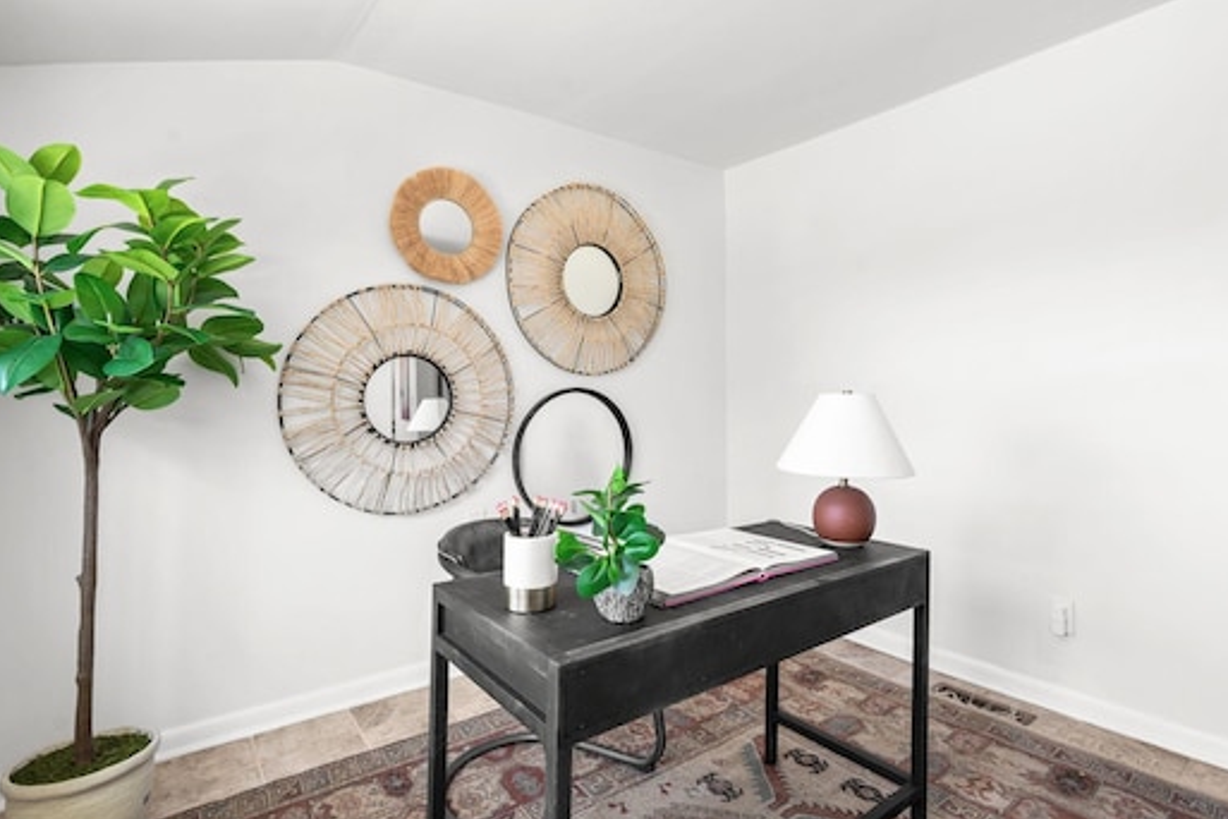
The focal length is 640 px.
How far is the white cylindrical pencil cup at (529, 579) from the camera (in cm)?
126.0
